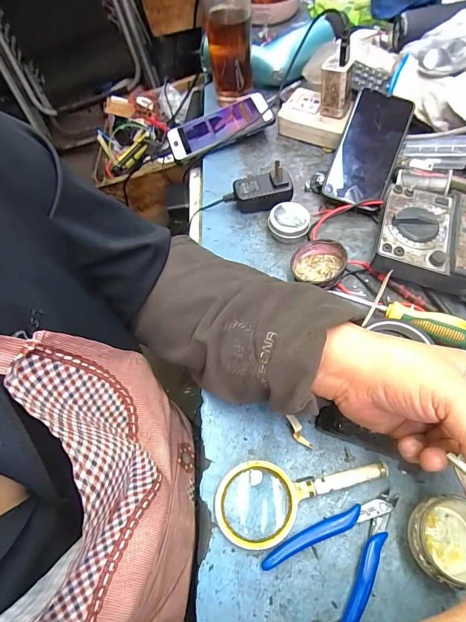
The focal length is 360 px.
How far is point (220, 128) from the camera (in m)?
0.52
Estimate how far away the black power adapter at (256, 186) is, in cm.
44.8
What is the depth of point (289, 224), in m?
0.43
